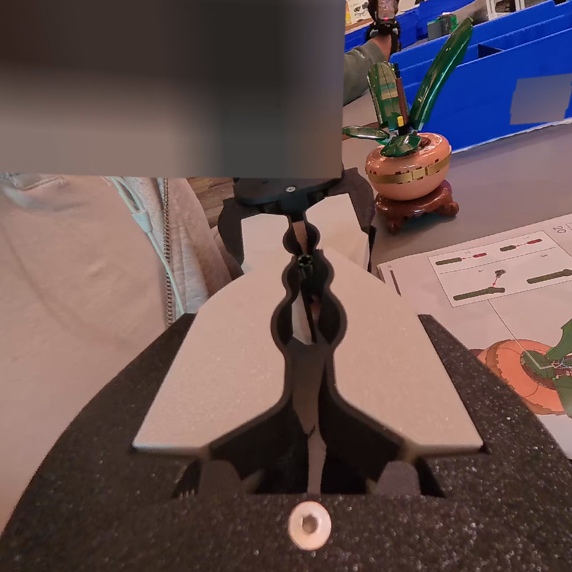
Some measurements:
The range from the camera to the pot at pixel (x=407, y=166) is 30.7 centimetres.
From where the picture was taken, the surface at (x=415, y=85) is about 54.9 centimetres away.
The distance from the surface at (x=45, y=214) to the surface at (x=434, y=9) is 160.1 centimetres.
